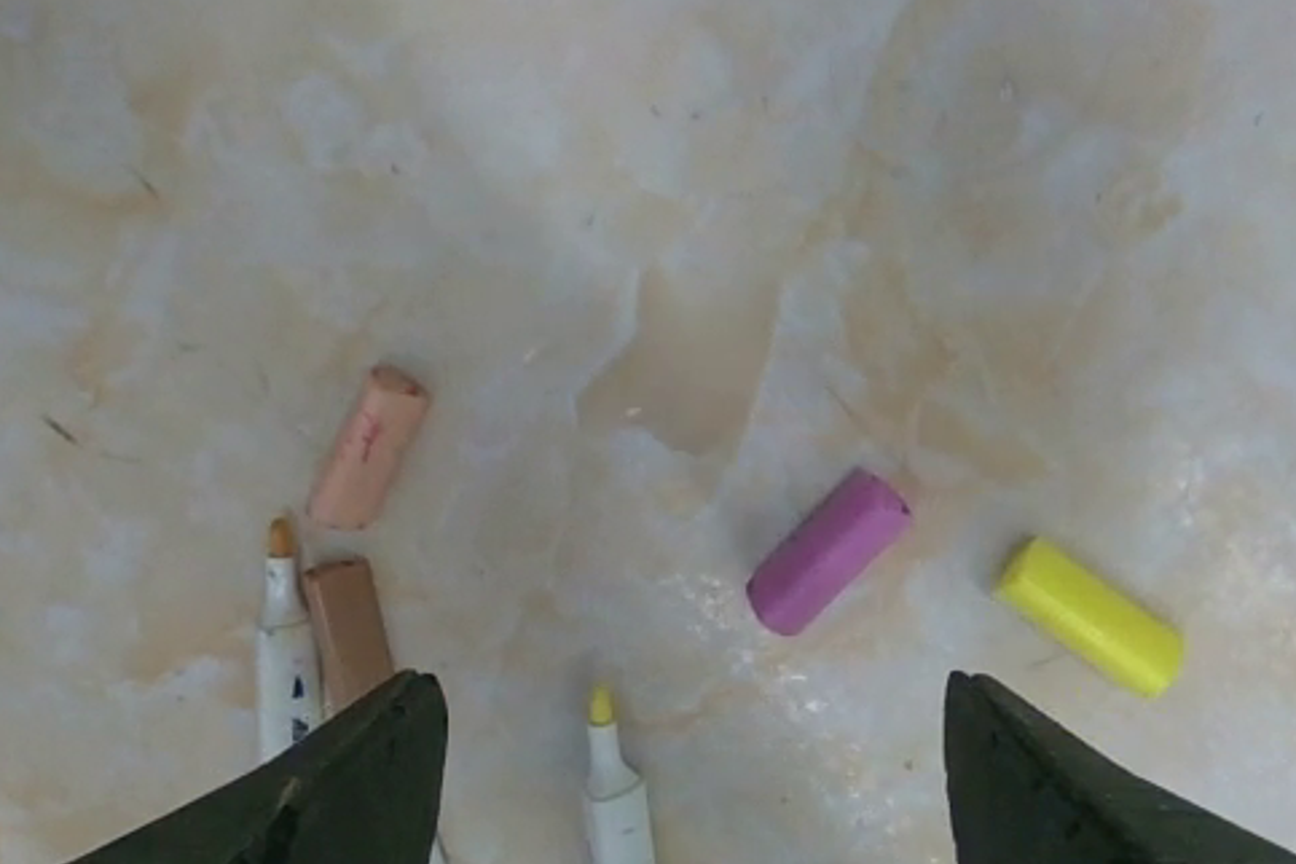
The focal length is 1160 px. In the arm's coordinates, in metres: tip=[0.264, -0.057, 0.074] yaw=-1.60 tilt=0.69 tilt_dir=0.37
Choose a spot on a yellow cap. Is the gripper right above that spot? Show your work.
Yellow cap: at (1047, 586)
Where the gripper would land: (787, 601)
Error right in the image ≈ 0.042 m
Error up in the image ≈ 0.005 m
Image right, in the arm's axes = (cos(yaw), sin(yaw)) = (cos(-1.60), sin(-1.60)) = (-0.029, -1.000)
Image up, in the arm's axes = (-sin(yaw), cos(yaw)) = (1.000, -0.029)
Move = error right × image right + error up × image up = 0.042 × (-0.029, -1.000) + 0.005 × (1.000, -0.029) = (0.004, -0.042) m
Goal = tip + move = (0.264, -0.057) + (0.004, -0.042) = (0.268, -0.099) m
Distance to move = √(0.004² + (-0.042)²) = 0.042 m
Lined up (within 0.02 m)? 0.042 ≥ 0.02, so no
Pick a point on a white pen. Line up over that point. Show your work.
White pen: at (621, 846)
Where the gripper would land: (787, 601)
Error right in the image ≈ -0.032 m
Error up in the image ≈ -0.053 m
Image right, in the arm's axes = (cos(yaw), sin(yaw)) = (cos(-1.60), sin(-1.60)) = (-0.029, -1.000)
Image up, in the arm's axes = (-sin(yaw), cos(yaw)) = (1.000, -0.029)
Move = error right × image right + error up × image up = -0.032 × (-0.029, -1.000) + (-0.053) × (1.000, -0.029) = (-0.052, 0.034) m
Goal = tip + move = (0.264, -0.057) + (-0.052, 0.034) = (0.212, -0.023) m
Distance to move = √((-0.052)² + 0.034²) = 0.062 m
Already lined up (within 0.02 m)? 0.062 ≥ 0.02, so no
